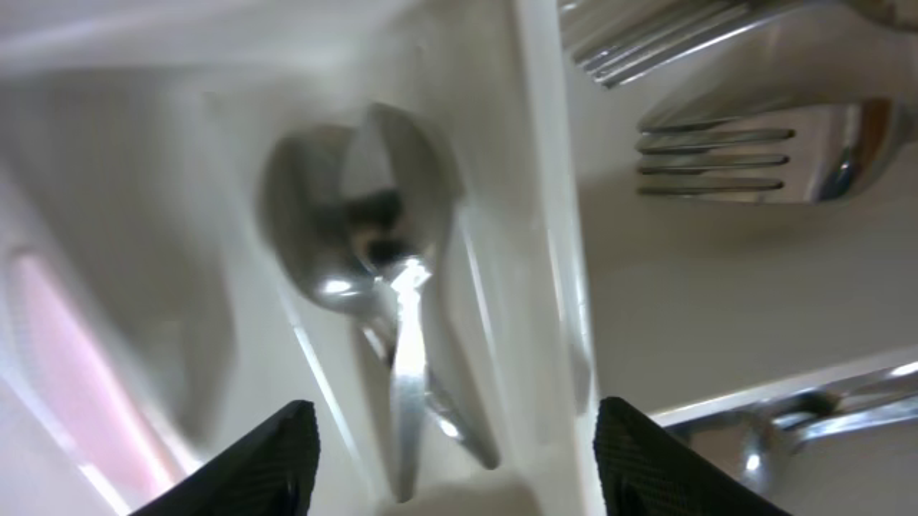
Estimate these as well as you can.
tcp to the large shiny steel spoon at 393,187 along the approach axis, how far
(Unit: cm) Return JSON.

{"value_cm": 4.3}

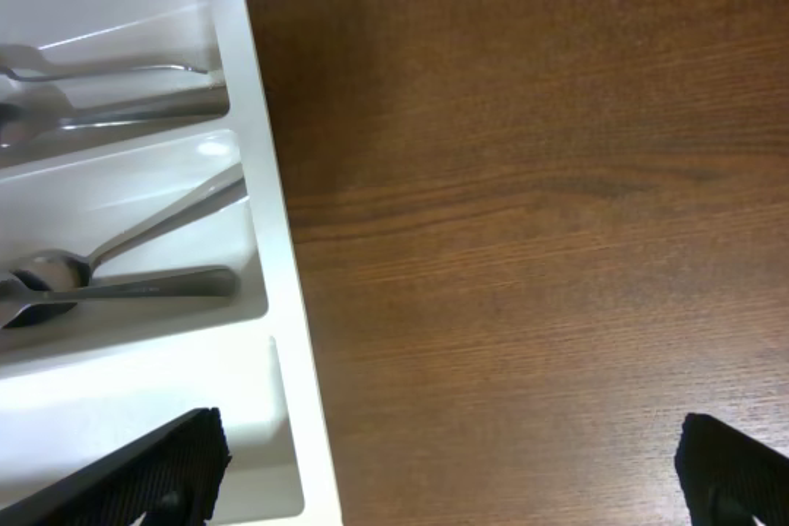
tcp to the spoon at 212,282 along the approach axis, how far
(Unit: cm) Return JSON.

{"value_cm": 18.8}

